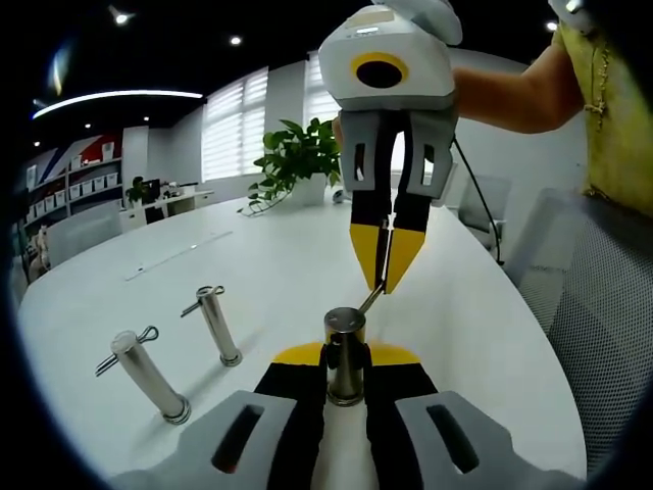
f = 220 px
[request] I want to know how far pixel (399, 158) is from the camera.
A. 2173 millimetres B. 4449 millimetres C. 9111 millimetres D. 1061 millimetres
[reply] A
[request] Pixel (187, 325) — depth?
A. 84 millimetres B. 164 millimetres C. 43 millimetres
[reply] B
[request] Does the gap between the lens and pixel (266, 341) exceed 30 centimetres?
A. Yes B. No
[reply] B
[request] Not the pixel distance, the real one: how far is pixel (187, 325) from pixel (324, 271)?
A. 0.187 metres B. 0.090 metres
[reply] A
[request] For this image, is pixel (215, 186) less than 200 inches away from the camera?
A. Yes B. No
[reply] A
